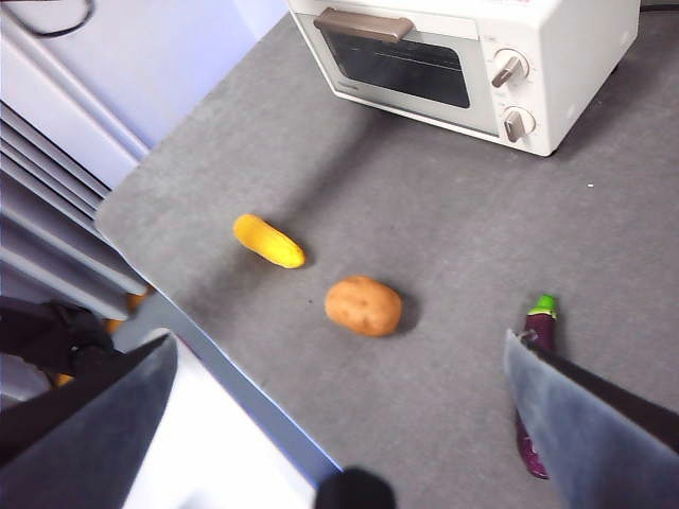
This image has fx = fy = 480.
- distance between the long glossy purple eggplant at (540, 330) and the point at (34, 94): 1363 mm.
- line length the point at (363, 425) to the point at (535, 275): 240 mm.
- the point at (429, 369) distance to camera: 499 mm.
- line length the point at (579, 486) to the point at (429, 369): 460 mm.
